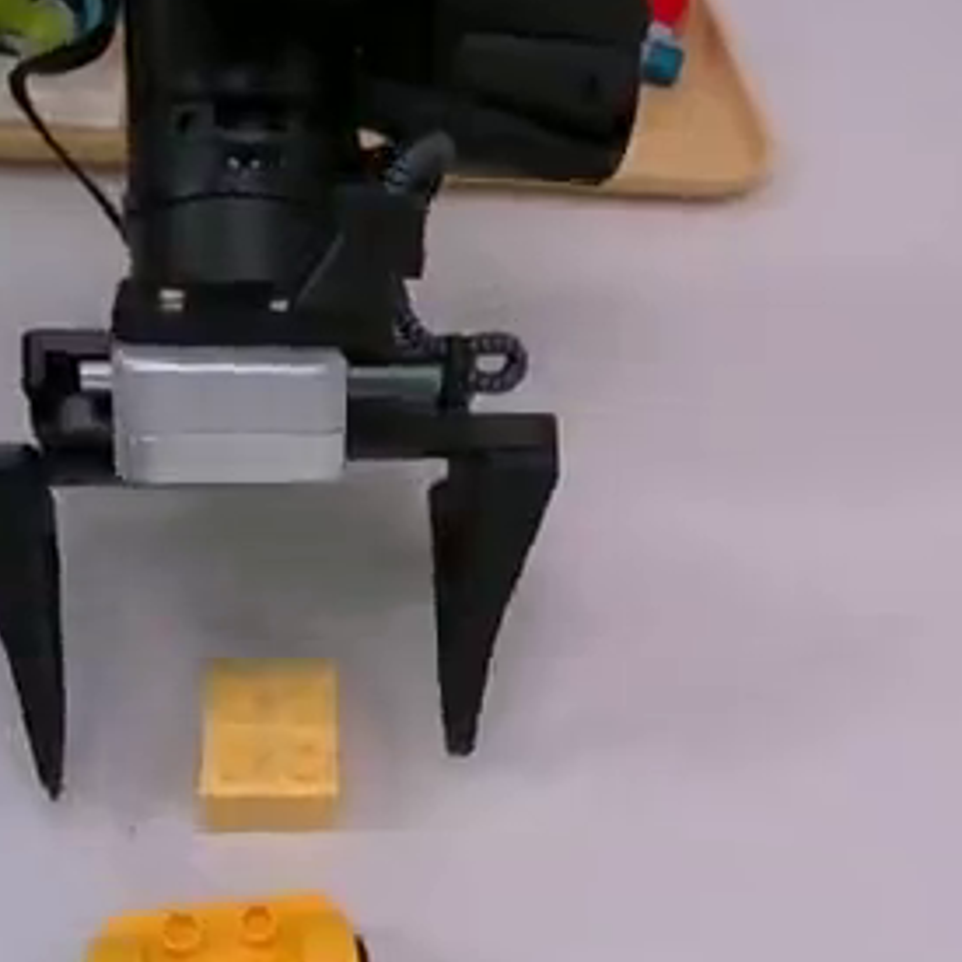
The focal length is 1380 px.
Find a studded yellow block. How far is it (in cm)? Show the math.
Position in the image: (271, 711)
Edges: (269, 662), (269, 827)
Size in pixels = 827 - 662 = 165 px
Physical size: about 4.1 cm
Depth = focal length * physical size / size in pixels = 1380 * 4.1 / 165 = 34.3 cm
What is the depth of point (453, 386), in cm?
30.9
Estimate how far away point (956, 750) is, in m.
0.404
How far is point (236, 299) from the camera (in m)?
0.283
